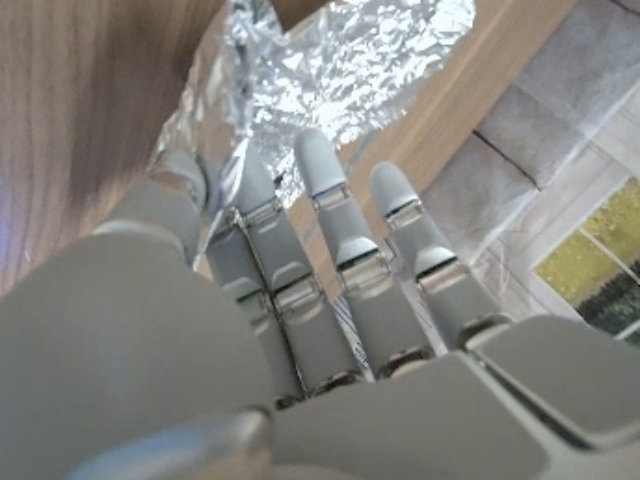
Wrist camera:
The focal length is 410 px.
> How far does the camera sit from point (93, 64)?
197 millimetres
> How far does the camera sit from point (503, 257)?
636 millimetres
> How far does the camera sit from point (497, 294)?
648 millimetres
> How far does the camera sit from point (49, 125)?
201 millimetres
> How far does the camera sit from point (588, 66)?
542 millimetres
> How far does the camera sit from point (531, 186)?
597 millimetres
